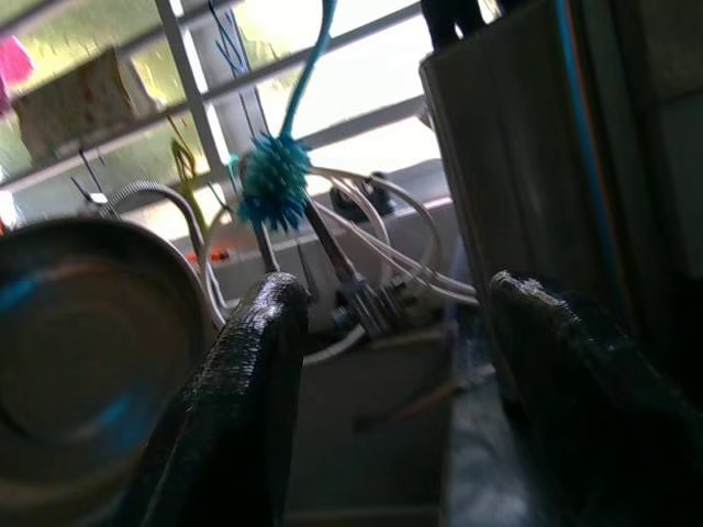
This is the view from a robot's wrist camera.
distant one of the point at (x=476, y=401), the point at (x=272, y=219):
the point at (x=272, y=219)
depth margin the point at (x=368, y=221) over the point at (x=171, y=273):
33.3 centimeters
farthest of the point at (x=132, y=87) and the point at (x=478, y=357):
the point at (x=132, y=87)
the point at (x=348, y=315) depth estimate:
38.4 centimeters
